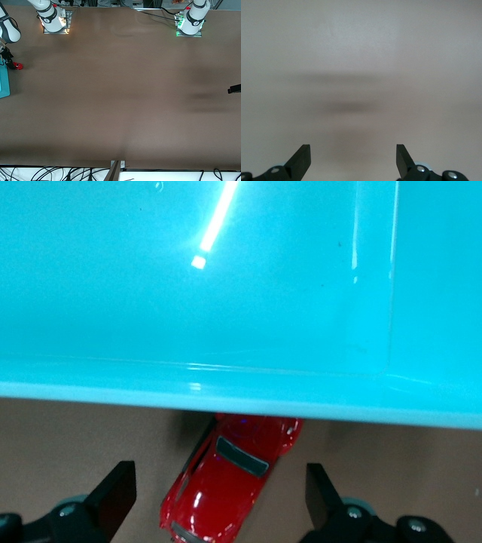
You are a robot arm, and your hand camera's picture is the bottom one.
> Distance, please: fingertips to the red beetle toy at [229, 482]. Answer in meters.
0.008
